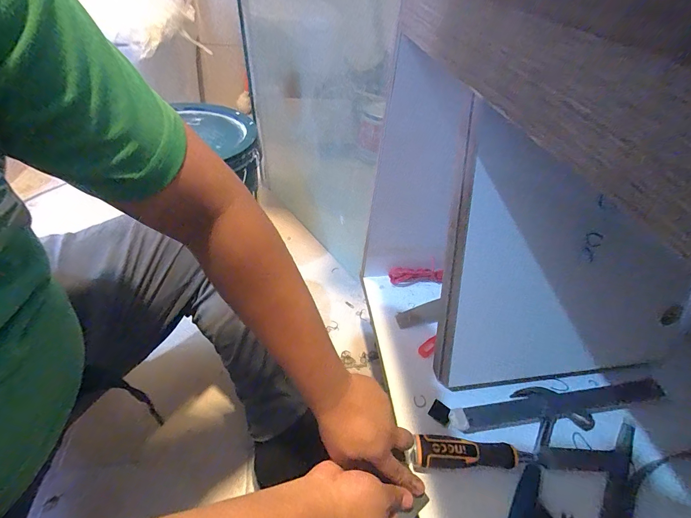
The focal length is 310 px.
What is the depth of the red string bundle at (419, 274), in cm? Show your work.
Endpoints: (388, 275), (443, 275)
Real size ≈ 11.0 cm
Size in the image = 443 − 388 = 55 px
Distance = focal length × real size / size in the image = 310 × 11.0 / 55 = 62.0 cm
